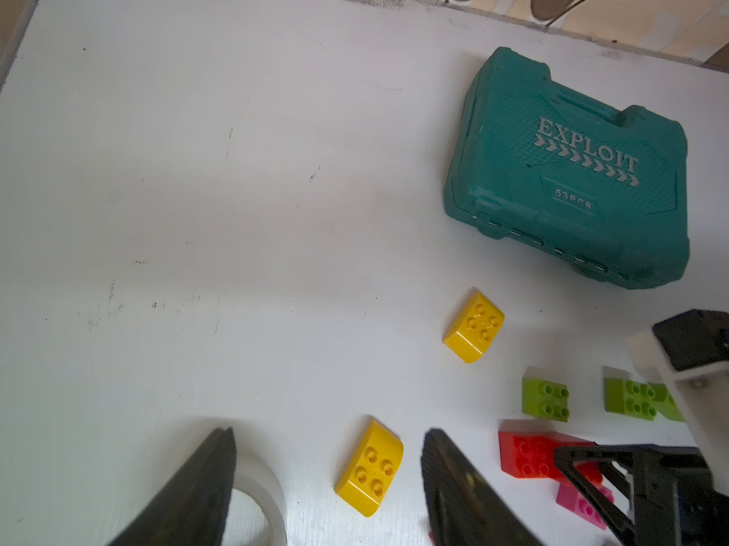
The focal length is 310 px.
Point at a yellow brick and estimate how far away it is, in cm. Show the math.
Pixel: (365, 482)
Edges: (352, 458), (391, 480)
Span in the image = √((391 − 352)² + (480 − 458)²) = 45 px
Physical span ≈ 3.6 cm
Depth = focal length × physical span / span in the image = 310 × 3.6 / 45 = 24.8 cm
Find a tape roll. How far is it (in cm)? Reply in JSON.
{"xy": [255, 480], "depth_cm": 21.3}
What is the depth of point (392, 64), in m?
0.377
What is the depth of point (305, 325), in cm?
28.5
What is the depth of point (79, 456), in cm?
23.7
